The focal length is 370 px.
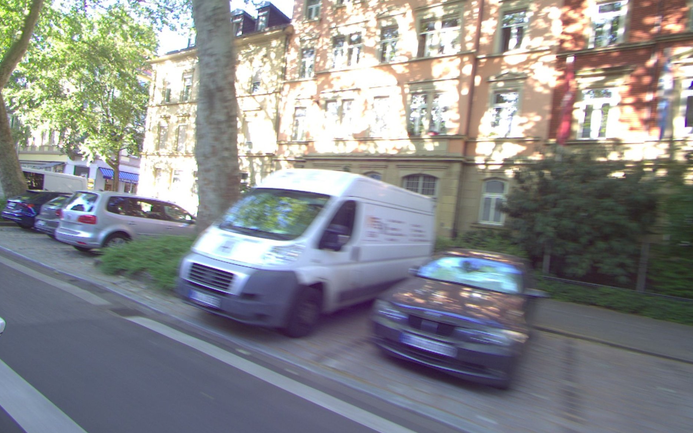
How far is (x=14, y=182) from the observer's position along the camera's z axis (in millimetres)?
14454

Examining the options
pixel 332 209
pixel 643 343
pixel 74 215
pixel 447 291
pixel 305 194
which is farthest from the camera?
pixel 74 215

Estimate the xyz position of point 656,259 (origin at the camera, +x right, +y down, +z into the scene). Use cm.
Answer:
(902, 121, 1054)

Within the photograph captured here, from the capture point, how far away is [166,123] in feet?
94.2

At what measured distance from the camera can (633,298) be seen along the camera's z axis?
32.6 feet

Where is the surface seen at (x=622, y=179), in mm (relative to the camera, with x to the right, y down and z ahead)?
(8232, -1059, 10888)

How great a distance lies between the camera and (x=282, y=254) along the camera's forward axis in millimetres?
4798

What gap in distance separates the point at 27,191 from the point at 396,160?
605 inches

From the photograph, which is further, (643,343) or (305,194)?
(643,343)

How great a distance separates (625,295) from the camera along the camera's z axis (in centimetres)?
1002

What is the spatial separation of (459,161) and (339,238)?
471 inches

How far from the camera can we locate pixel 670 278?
9938mm

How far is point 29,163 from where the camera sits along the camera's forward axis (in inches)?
1630

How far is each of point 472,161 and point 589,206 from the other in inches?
241

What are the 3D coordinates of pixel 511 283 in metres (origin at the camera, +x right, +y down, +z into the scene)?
(2.31, 0.90, 5.06)

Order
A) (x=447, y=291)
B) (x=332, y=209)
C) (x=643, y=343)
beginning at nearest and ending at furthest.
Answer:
(x=447, y=291)
(x=332, y=209)
(x=643, y=343)

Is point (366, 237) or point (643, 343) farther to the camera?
point (643, 343)

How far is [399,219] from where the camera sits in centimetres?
727

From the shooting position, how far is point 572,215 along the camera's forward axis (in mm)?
10502

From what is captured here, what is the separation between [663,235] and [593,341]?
18.6ft

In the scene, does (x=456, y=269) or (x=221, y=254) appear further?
(x=456, y=269)

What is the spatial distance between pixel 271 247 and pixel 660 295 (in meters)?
12.3

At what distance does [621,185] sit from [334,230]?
374 inches
